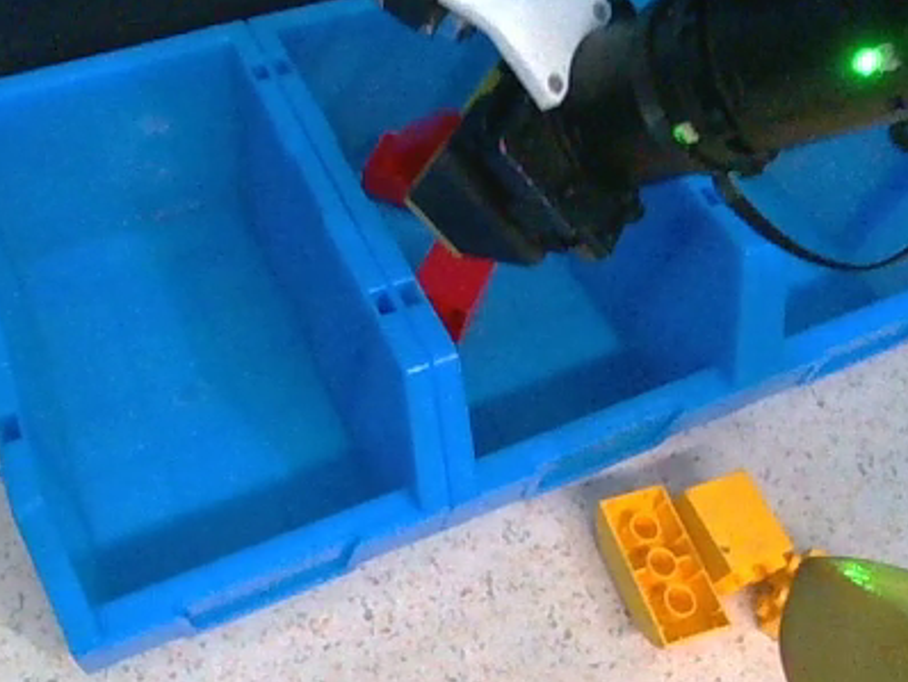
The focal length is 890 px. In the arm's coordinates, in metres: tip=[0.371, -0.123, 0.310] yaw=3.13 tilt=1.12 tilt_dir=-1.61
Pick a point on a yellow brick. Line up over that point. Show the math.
Yellow brick: at (655, 566)
Spot straight below the gripper: below the picture
Error right in the picture: about 0.157 m
Error up in the picture: about 0.105 m
Picture right, in the arm's axes = (cos(yaw), sin(yaw)) = (cos(3.13), sin(3.13)) = (-1.000, 0.012)
Picture up, in the arm's axes = (-sin(yaw), cos(yaw)) = (-0.012, -1.000)
Move = error right * picture right + error up * picture up = 0.157 * (-1.000, 0.012) + 0.105 * (-0.012, -1.000) = (-0.158, -0.103) m
Target = tip + move = (0.371, -0.123) + (-0.158, -0.103) = (0.213, -0.226) m
Length of the move = sqrt((-0.158)^2 + (-0.103)^2) = 0.189 m
Lined up before moving (within 0.02 m)? 0.189 >= 0.02, so no
